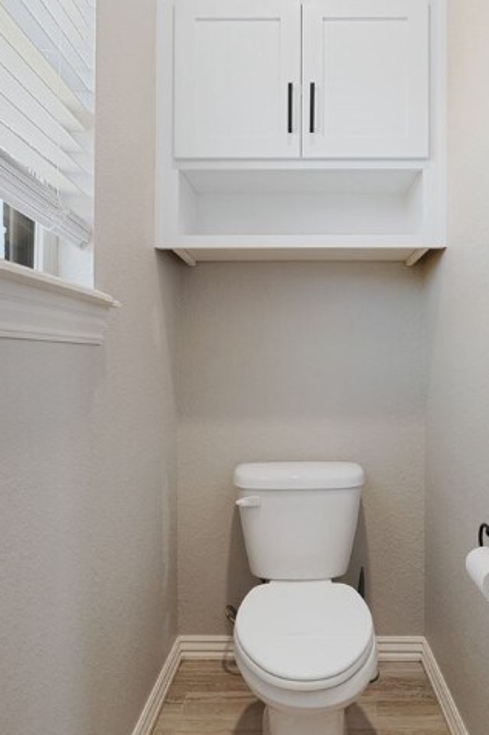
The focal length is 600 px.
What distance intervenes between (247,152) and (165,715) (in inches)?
69.0

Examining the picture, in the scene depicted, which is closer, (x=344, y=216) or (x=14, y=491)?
(x=14, y=491)

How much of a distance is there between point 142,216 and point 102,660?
115cm

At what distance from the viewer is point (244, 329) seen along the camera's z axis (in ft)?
7.13

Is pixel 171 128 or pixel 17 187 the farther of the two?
pixel 171 128

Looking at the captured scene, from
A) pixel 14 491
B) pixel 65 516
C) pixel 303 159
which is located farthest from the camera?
pixel 303 159

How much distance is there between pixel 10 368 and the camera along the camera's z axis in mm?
989

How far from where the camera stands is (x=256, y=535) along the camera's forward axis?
1.95 metres

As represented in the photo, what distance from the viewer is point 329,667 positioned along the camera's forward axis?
1.30m

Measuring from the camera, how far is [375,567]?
215cm

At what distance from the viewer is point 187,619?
221cm

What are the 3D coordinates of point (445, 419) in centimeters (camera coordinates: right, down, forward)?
(62, 16, 181)

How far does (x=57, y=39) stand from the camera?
1179 millimetres

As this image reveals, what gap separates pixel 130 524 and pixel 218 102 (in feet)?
4.23

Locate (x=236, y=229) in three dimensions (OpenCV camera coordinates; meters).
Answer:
(-0.02, -0.50, 2.18)

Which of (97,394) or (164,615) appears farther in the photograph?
(164,615)

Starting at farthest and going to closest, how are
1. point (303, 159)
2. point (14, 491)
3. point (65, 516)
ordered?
point (303, 159) → point (65, 516) → point (14, 491)

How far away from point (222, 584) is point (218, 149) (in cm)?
151

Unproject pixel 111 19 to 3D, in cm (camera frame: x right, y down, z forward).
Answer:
(-31, -83, 147)

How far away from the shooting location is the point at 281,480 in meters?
1.92

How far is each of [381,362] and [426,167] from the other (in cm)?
68

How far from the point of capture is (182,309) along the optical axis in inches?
86.3

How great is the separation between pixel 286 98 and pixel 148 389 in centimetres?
100
